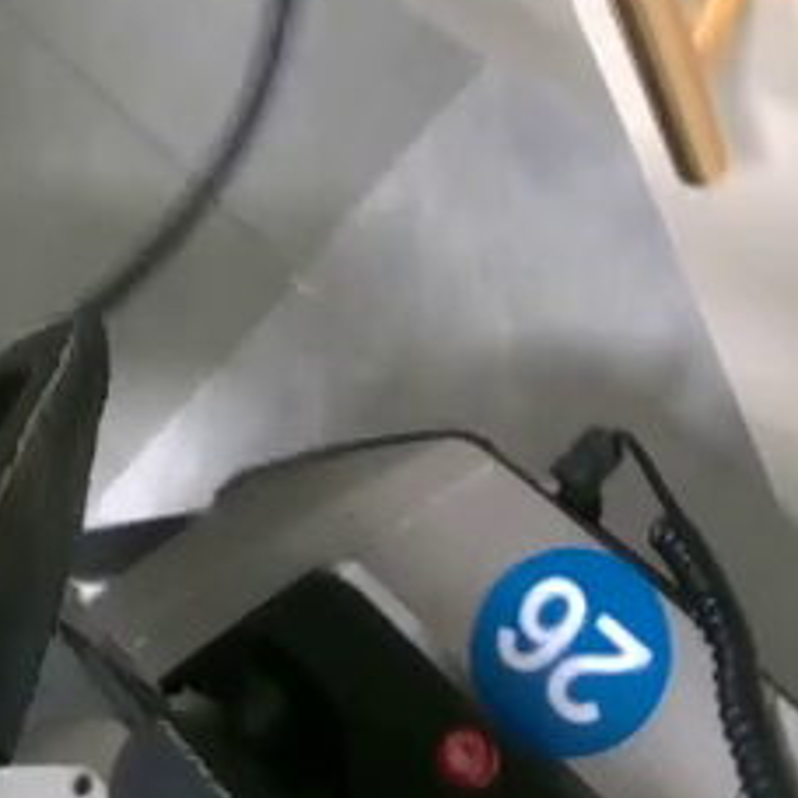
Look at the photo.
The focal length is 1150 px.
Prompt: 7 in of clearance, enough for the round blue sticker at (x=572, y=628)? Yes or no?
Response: yes

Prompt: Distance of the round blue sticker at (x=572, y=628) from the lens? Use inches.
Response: Approximately 22.6 in.

